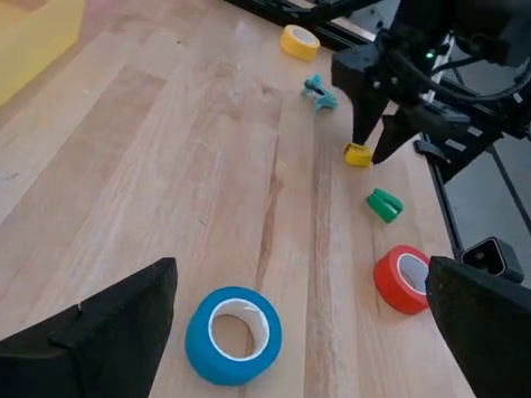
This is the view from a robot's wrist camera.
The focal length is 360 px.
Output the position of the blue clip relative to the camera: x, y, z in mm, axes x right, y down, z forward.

(82, -144, 494)

